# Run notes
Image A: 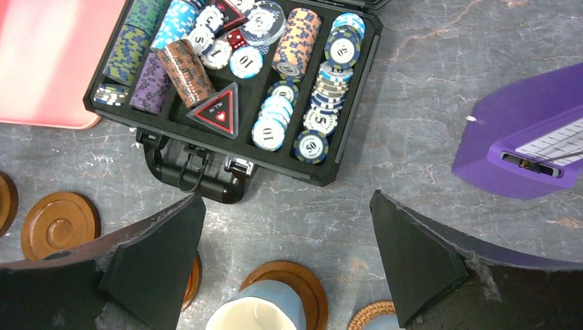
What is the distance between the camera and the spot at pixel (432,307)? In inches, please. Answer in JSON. {"value_in": 3.4}
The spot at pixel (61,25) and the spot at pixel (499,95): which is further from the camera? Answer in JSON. {"value": "spot at pixel (61,25)"}
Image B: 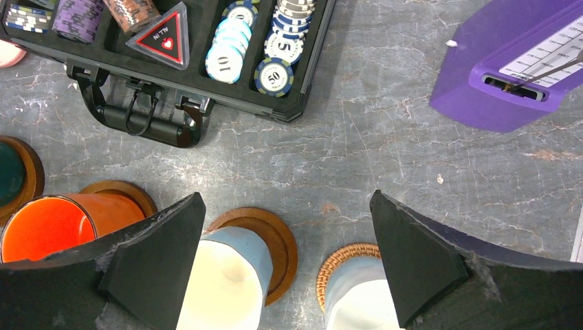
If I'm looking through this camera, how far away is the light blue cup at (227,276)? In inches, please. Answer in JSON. {"value_in": 8.6}
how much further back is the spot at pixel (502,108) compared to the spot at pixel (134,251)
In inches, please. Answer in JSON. {"value_in": 7.4}
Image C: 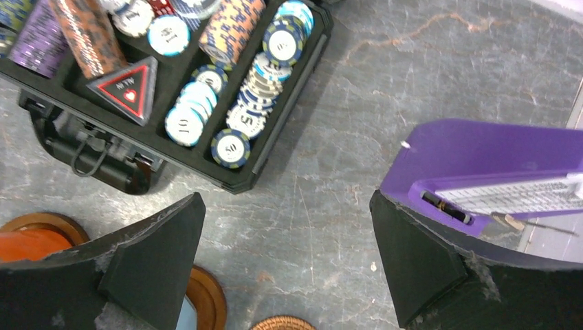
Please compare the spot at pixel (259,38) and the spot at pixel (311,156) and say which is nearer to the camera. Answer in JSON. {"value": "spot at pixel (259,38)"}
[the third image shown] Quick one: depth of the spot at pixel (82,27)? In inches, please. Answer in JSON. {"value_in": 10.3}
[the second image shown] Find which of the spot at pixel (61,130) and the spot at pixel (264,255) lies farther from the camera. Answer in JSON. {"value": "spot at pixel (61,130)"}
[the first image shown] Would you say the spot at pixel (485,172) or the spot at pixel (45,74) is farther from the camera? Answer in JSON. {"value": "spot at pixel (45,74)"}
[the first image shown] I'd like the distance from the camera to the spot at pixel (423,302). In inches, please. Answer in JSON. {"value_in": 3.6}
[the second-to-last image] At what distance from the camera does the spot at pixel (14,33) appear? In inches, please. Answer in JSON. {"value_in": 11.8}
